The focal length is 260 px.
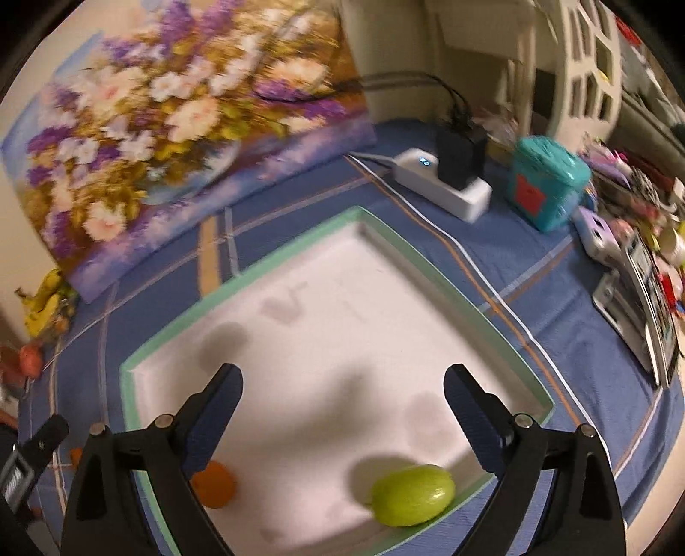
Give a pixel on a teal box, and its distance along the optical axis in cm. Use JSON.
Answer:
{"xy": [544, 180], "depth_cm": 18.7}

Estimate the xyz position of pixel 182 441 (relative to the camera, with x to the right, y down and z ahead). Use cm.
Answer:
(-4.7, 4.4, 5.8)

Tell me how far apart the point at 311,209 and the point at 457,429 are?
10.71 inches

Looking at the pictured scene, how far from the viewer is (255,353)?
0.209m

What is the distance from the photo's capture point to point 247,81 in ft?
0.805

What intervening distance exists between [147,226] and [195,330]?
8.75 inches

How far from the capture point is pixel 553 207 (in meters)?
0.196

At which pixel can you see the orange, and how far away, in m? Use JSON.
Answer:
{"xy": [214, 483], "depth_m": 0.131}

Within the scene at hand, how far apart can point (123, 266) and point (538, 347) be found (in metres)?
0.549

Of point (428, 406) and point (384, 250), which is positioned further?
point (384, 250)

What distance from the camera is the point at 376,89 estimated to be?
375mm

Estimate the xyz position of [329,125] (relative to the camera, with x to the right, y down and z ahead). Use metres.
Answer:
(-0.018, -0.246, 0.326)

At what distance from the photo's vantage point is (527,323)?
180mm

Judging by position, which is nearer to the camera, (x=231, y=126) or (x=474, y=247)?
(x=474, y=247)

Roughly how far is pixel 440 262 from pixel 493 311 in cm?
6.6

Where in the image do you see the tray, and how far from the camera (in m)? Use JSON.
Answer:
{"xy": [385, 231], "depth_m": 0.221}

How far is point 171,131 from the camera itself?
247mm

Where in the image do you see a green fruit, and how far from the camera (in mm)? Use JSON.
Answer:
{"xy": [413, 496], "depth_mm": 107}

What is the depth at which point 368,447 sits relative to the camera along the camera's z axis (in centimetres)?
15.6

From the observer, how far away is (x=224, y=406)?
8.7 cm

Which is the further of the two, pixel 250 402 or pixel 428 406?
pixel 250 402

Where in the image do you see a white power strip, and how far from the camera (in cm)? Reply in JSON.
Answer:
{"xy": [441, 184], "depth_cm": 25.3}
